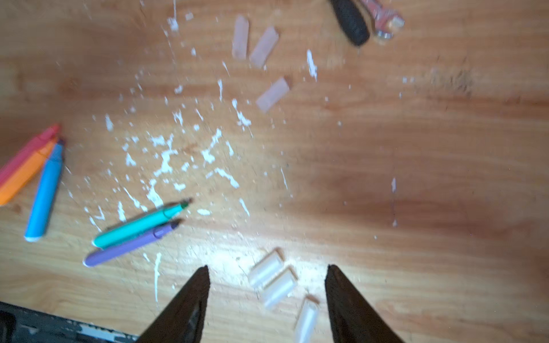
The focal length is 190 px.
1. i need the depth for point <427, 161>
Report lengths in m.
0.178 m, roughly.
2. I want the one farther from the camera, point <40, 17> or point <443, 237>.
Point <40, 17> is the farther one.
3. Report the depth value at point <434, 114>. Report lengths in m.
It's 0.180 m away.
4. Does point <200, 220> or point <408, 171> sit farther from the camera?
It would be point <200, 220>.
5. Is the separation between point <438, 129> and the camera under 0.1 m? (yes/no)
no
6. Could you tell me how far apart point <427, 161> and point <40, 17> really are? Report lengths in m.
Around 0.521 m.
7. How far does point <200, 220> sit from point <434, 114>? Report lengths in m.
Roughly 0.254 m in a straight line.
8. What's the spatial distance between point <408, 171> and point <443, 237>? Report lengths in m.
Around 0.061 m, point to point.
